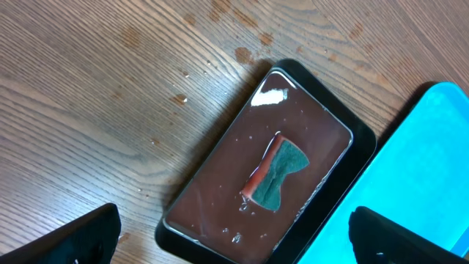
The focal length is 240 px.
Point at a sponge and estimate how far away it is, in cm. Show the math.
Pixel: (286, 160)
Opposite edges: (256, 203), (294, 145)
Size in the image = sqrt((294 - 256)**2 + (203 - 145)**2) = 69 px
Physical size ~ 9.0 cm
Depth = focal length * physical size / size in the image = 240 * 9.0 / 69 = 31.3 cm
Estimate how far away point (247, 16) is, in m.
0.29
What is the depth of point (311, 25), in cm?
31.4
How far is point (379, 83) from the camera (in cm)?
35.4
